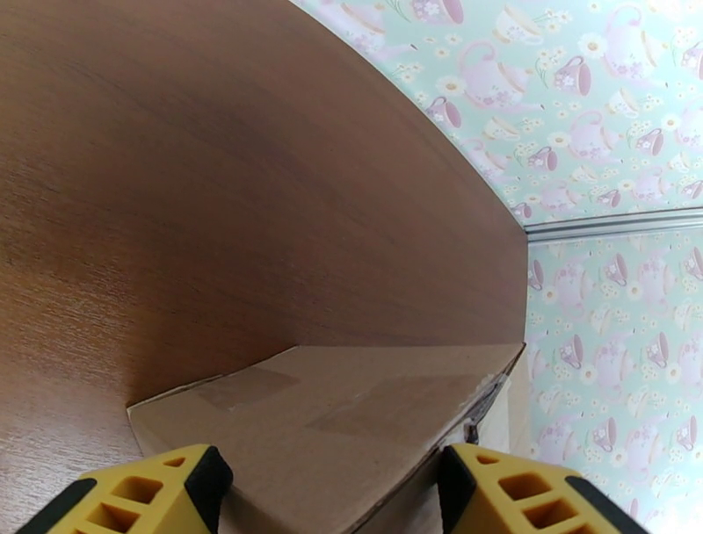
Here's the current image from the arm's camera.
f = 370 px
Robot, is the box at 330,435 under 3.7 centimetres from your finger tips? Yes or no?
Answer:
yes
